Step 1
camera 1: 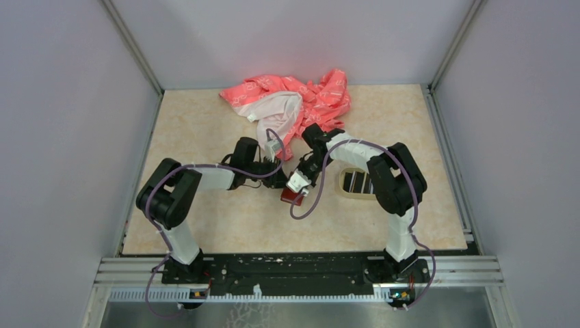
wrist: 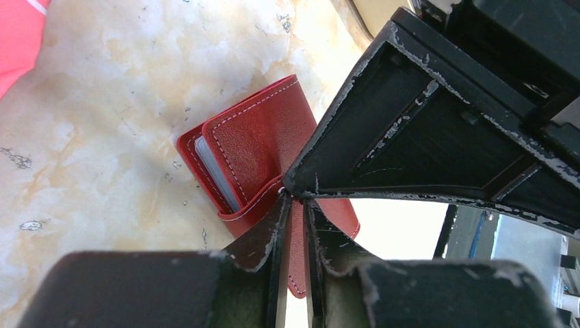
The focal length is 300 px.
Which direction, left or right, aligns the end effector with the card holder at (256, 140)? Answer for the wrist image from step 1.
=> left
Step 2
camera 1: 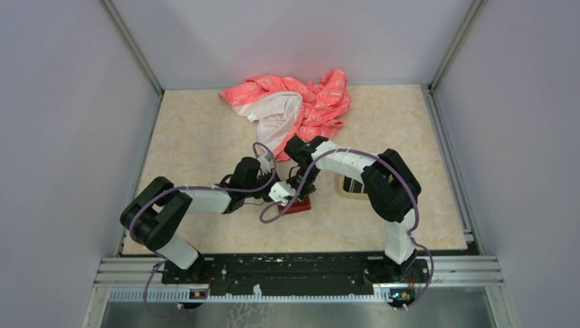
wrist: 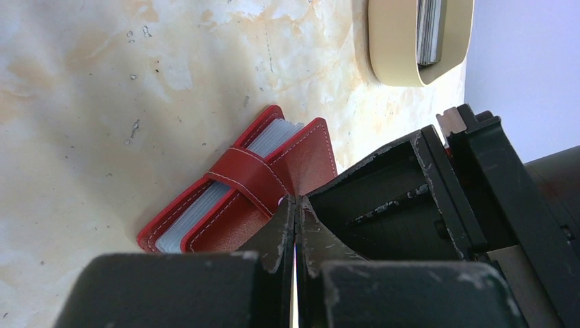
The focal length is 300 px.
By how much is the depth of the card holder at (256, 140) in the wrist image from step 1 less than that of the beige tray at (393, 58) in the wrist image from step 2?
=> 0.101 m
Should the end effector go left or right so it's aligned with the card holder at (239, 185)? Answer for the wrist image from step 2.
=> left
